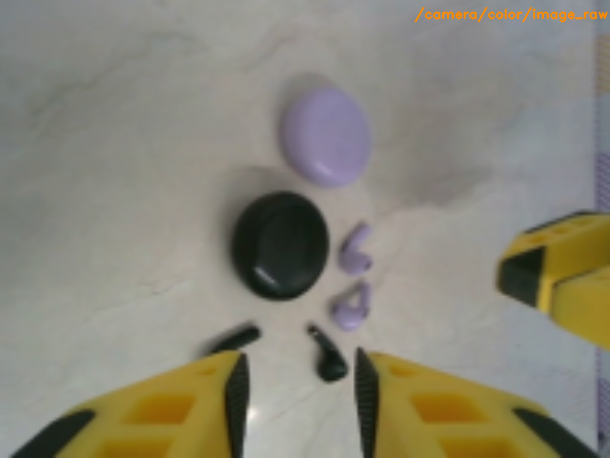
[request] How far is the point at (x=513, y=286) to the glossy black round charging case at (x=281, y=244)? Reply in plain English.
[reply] 0.104m
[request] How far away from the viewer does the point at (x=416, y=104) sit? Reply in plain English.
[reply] Its depth is about 0.253m.
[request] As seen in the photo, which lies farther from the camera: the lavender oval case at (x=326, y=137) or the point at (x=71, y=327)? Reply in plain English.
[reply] The lavender oval case at (x=326, y=137), it's more distant.
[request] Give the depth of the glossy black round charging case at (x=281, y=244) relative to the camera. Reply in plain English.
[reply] Depth: 0.160m.
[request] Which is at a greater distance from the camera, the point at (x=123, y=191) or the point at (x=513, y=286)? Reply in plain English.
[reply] The point at (x=513, y=286) lies farther out.
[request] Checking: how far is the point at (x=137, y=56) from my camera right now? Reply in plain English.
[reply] Looks like 0.142m.
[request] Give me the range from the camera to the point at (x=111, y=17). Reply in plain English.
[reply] 0.136m or so.
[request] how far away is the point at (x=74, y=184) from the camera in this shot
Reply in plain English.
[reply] About 0.130m.
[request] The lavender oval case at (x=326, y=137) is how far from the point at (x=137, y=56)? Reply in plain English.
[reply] Roughly 0.085m.
